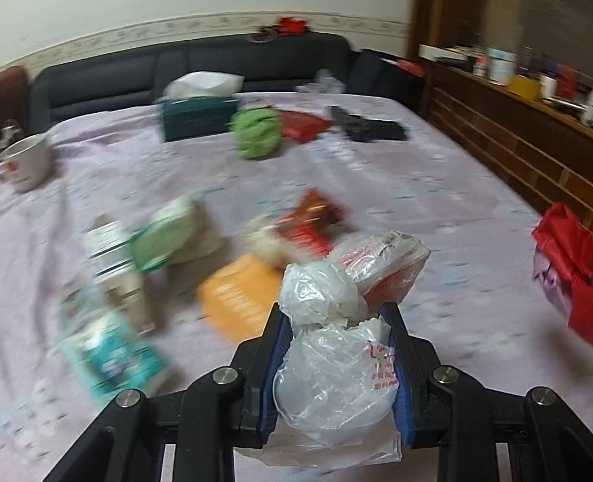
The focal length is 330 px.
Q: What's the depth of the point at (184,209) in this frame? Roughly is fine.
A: 9 inches.
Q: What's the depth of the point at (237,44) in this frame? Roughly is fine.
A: 54 inches.
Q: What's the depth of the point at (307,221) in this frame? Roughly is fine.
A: 11 inches.
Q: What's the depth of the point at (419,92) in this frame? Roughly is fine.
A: 51 inches.
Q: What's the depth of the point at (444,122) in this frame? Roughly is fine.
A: 44 inches.
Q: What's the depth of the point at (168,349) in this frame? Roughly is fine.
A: 8 inches.
